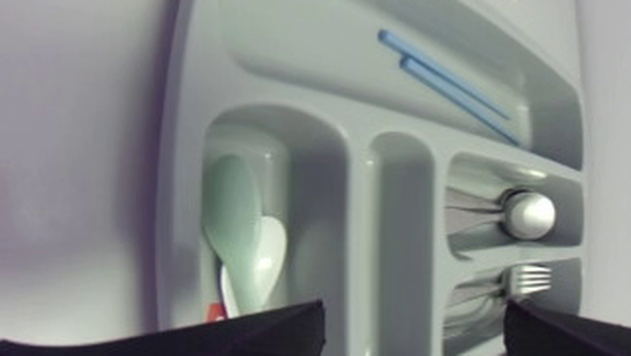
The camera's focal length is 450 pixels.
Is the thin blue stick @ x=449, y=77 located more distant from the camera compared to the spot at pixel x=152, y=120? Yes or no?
Yes.
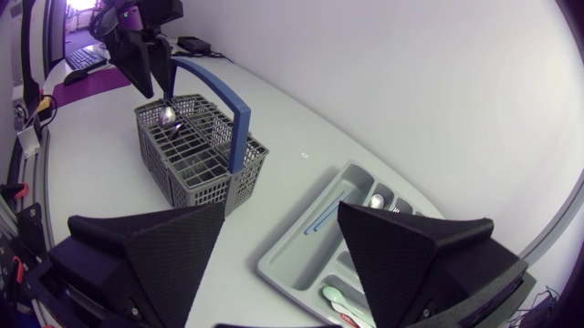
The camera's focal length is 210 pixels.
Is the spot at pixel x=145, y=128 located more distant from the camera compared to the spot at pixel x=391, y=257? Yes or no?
Yes.
